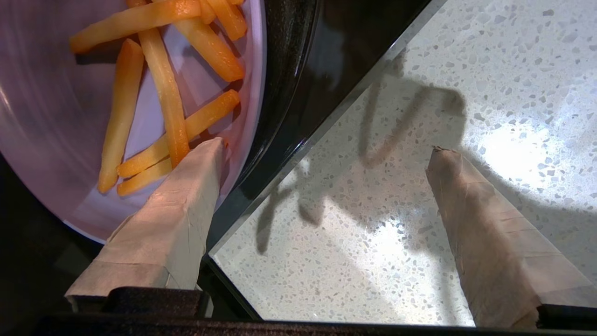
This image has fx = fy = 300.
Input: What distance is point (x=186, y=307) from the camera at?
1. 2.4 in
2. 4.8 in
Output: 1
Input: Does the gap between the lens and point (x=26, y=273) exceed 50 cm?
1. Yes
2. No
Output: 2
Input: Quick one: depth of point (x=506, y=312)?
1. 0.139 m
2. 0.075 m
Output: 2
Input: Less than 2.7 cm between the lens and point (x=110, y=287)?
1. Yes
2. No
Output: 2
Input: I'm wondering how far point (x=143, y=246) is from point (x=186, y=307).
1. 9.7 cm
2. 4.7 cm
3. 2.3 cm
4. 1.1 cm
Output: 3
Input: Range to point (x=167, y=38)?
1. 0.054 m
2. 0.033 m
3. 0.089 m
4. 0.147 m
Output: 4
